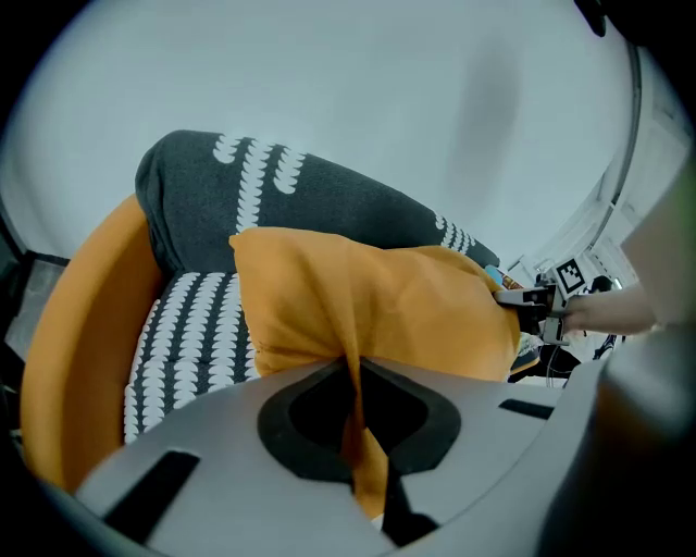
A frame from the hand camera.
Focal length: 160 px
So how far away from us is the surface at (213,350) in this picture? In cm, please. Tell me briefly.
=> Somewhere near 24.1 cm.
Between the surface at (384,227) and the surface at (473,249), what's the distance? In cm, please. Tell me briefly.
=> Looks like 49.2 cm.
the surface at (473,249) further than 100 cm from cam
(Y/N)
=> N.
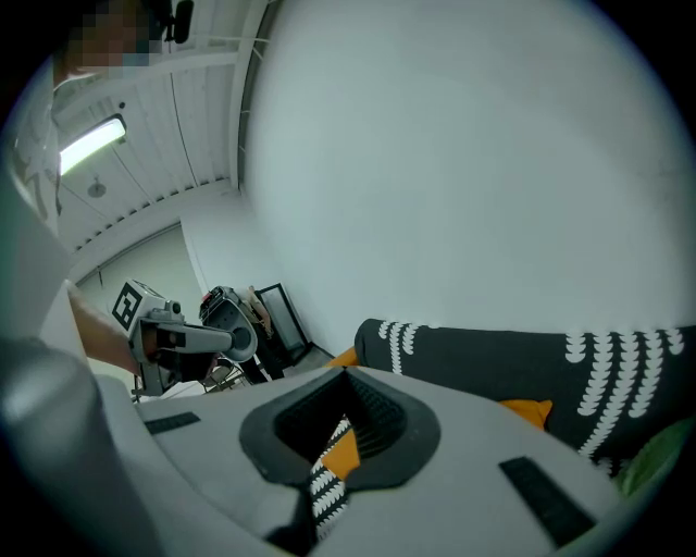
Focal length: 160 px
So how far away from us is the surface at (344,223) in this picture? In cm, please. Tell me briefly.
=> Somewhere near 66.8 cm.
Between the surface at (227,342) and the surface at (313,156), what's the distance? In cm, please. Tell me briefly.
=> Looks like 81.6 cm.
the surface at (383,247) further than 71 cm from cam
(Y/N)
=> N.
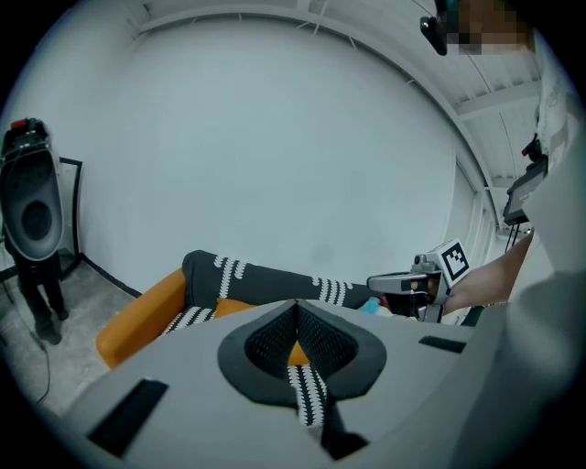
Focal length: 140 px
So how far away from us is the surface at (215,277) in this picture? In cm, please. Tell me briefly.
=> Somewhere near 68.9 cm.
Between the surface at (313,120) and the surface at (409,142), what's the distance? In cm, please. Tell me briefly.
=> Looks like 88.5 cm.
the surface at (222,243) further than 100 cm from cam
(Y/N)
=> N.
